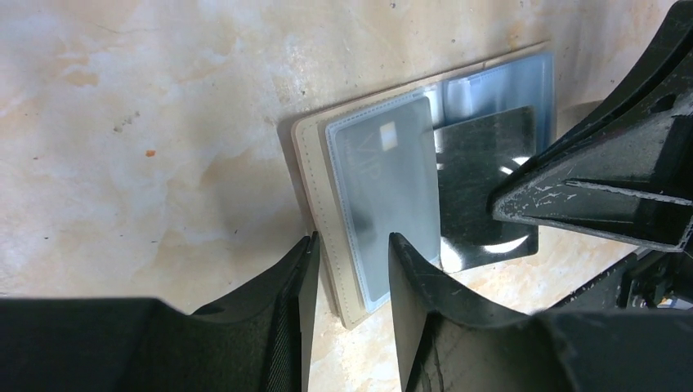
Operator: is the spot at pixel x=361, y=369 closer than 30 centimeters to the camera
Answer yes or no.
Robot: Yes
Operator: what is distance of the spot at pixel x=341, y=255 to the camera
Give it in centimetres.
Robot: The spot at pixel x=341, y=255 sits about 15.7 centimeters away.
Operator: How far does the camera sit from the spot at pixel x=423, y=138 in centimetres?
Robot: I'd estimate 16.2 centimeters.
Operator: How long would a straight line from the spot at pixel x=361, y=369 to the spot at pixel x=47, y=23 be in centimetres?
Robot: Close to 19.5 centimeters.
Operator: Give me the range from the camera to the spot at pixel x=156, y=160. Give it in centimetres.
Robot: Estimated at 11.5 centimeters.
Operator: Would you say the spot at pixel x=270, y=285 sits under 20 centimeters away from the camera? Answer yes or no.
Robot: Yes
Operator: what's the real distance the spot at pixel x=467, y=310 to the spot at pixel x=341, y=255
Give it in centimetres.
Robot: approx 9.1 centimeters
